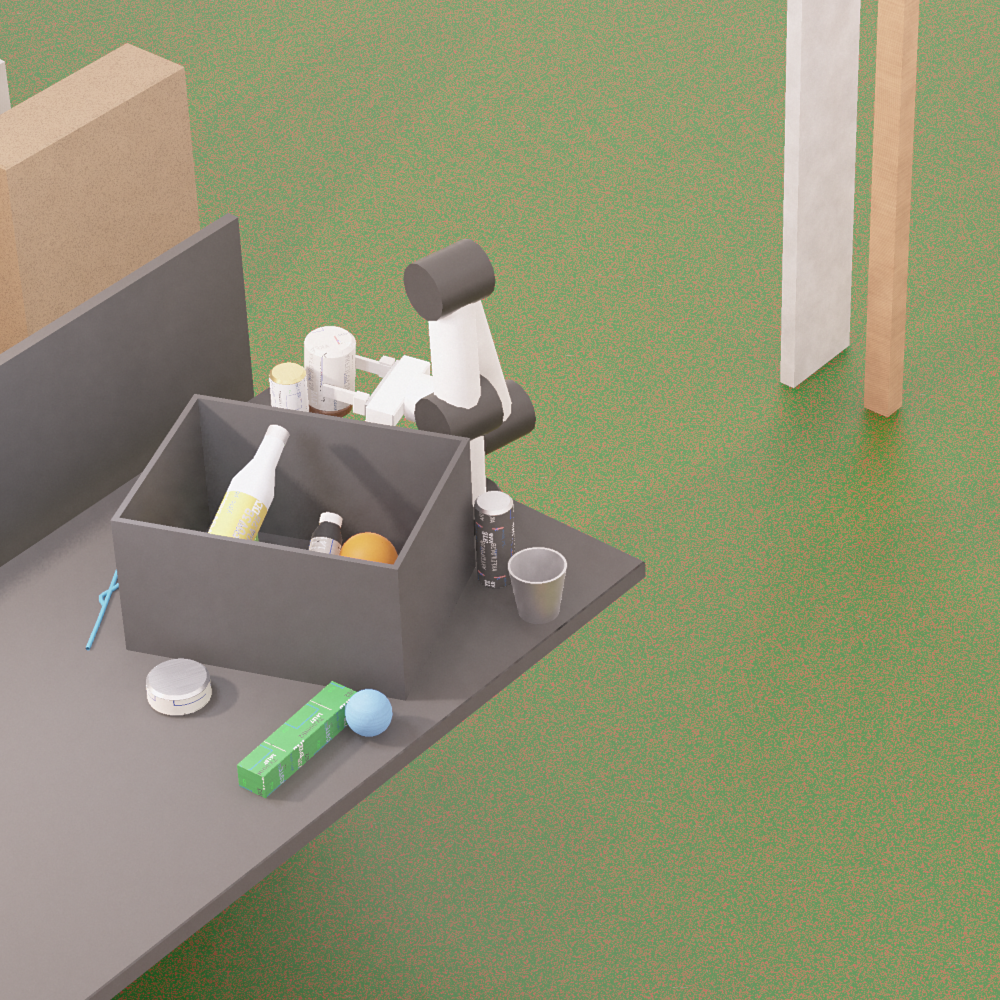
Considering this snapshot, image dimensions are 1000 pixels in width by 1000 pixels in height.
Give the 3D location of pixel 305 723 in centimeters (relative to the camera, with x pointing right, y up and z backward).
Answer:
(-25.3, -29.0, -464.3)

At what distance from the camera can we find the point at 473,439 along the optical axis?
494.6 cm

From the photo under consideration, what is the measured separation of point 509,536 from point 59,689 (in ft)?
2.108

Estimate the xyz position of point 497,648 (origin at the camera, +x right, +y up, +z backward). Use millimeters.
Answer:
(-3, -200, -4814)

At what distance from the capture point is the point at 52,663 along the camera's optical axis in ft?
15.807

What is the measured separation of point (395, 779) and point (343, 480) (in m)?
0.832

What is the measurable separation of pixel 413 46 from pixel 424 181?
21.19 inches

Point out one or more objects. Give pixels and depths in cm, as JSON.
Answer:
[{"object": "ball", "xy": [368, 713], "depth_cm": 463.6}, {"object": "can", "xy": [178, 687], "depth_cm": 471.4}]

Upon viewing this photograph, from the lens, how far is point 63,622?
488.9 centimetres

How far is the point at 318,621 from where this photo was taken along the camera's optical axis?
184.90 inches

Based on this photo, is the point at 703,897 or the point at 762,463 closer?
the point at 703,897

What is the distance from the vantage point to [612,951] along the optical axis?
529.2 centimetres

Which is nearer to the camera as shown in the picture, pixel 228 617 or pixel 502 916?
pixel 228 617

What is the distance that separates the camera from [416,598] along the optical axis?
4704 millimetres

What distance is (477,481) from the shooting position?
16.379 ft

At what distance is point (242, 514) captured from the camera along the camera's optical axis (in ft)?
15.618

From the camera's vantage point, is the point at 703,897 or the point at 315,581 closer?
the point at 315,581

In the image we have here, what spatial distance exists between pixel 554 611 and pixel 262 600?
1.354 ft
